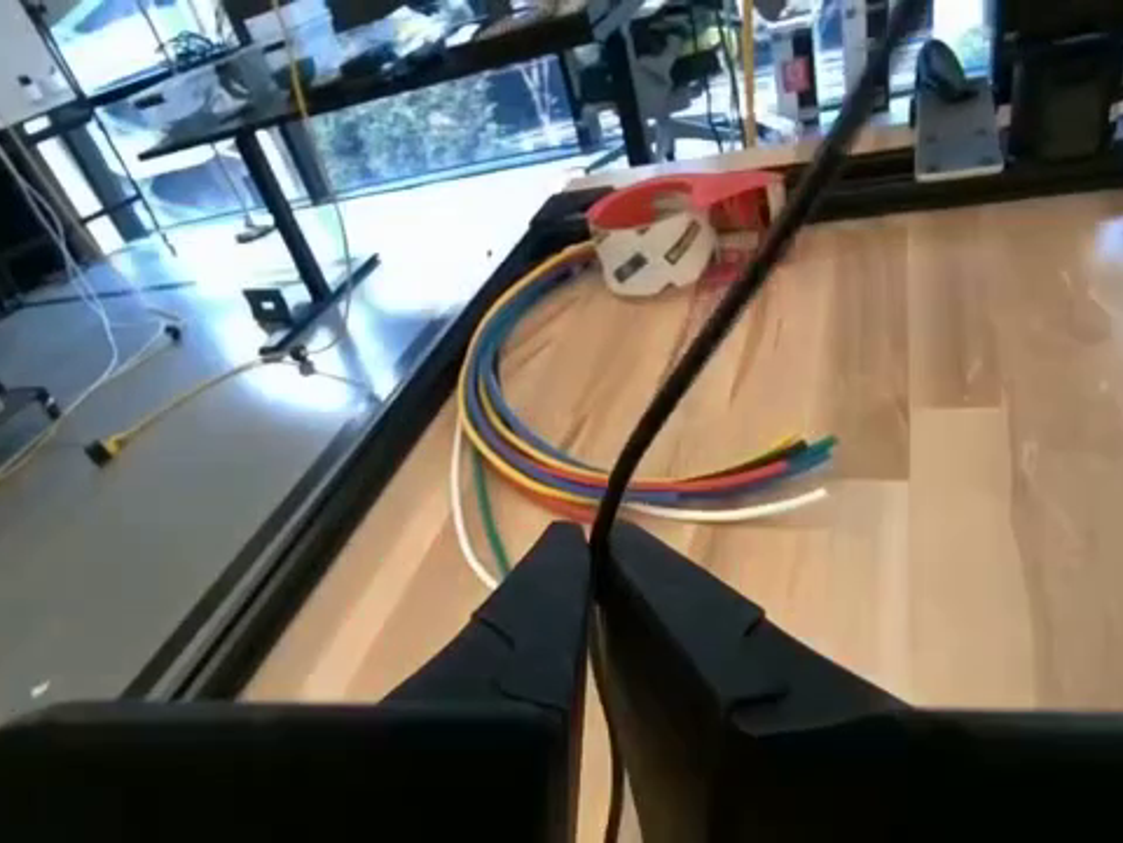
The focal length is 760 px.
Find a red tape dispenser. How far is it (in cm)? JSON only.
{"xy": [674, 225], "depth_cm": 50.1}
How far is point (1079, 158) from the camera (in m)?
0.47
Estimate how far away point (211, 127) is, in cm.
225.1
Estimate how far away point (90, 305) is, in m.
4.00
